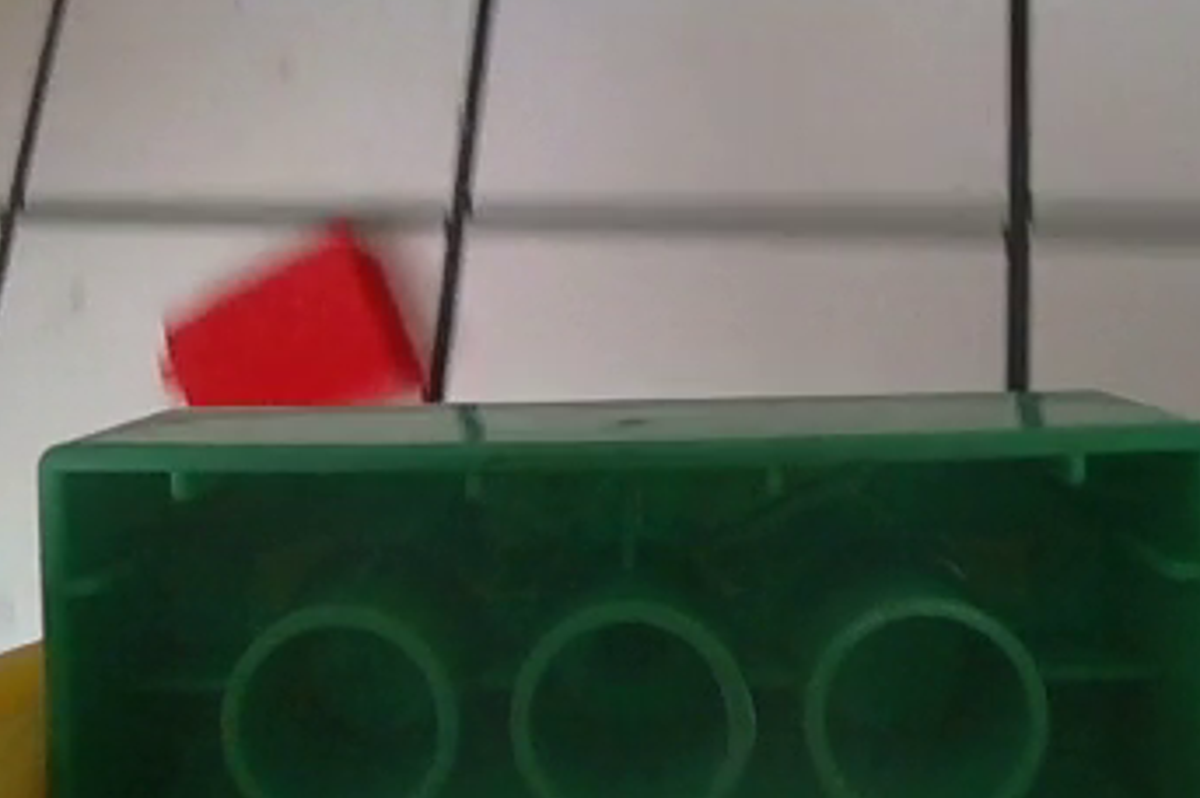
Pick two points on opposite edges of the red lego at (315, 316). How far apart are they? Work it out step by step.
True span ≈ 4.1 cm
Edges: (180, 316), (400, 316)
Apparent span = 400 − 180 = 220 px
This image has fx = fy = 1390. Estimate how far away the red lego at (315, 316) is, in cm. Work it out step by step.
Distance = focal length × true span / apparent span = 1390 × 4.1 / 220 = 25.9 cm
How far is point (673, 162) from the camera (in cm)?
24.9
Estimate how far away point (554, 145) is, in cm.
25.6
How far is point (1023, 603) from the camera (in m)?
0.082
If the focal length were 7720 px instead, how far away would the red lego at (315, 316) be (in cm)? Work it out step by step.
Distance = focal length × true span / apparent span = 7720 × 4.1 / 220 = 143.9 cm
